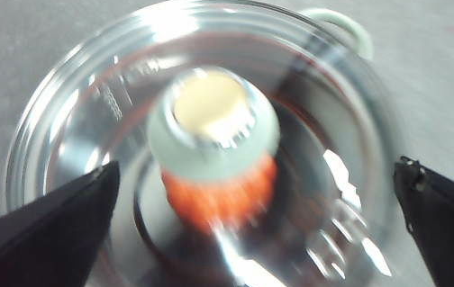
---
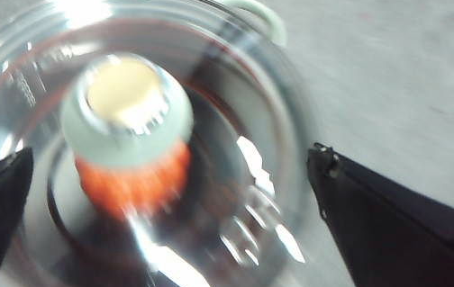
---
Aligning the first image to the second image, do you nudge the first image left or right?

left

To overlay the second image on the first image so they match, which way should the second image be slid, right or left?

right

